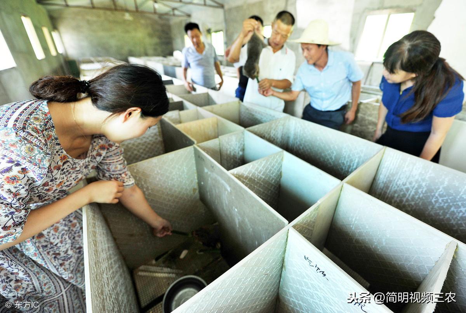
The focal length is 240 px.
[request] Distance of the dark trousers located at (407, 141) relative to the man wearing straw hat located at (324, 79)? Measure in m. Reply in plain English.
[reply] Roughly 0.70 meters in a straight line.
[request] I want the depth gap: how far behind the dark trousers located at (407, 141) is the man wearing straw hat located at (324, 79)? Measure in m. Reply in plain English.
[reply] 0.29 meters.
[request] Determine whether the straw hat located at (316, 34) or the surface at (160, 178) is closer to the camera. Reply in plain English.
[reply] The surface at (160, 178) sits closer.
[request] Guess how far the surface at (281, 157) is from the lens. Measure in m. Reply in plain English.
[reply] Roughly 1.42 meters.
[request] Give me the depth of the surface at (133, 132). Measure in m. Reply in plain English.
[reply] Somewhere near 1.04 meters.
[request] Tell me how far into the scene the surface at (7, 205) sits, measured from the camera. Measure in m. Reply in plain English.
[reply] The surface at (7, 205) sits about 0.80 meters away.
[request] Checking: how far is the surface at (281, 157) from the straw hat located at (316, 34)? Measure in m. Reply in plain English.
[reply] Estimated: 0.96 meters.
